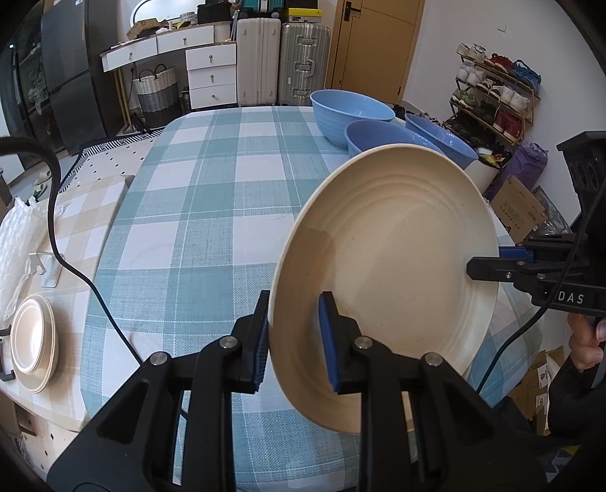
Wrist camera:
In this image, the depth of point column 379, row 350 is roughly 0.07 metres.
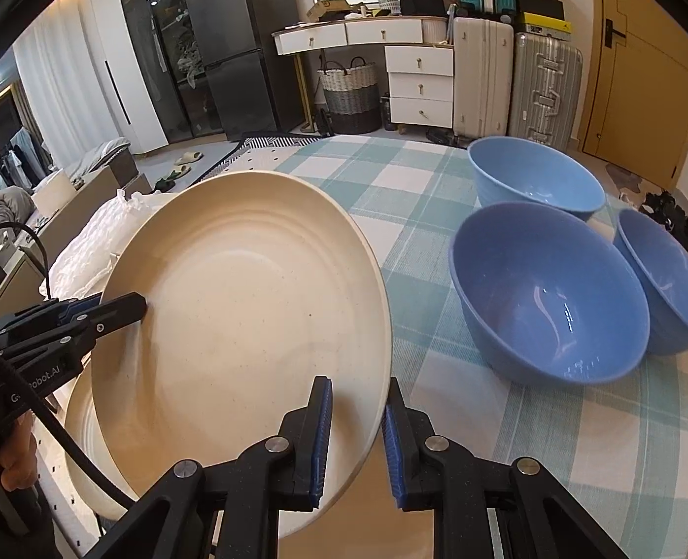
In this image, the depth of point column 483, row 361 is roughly 0.24 metres.
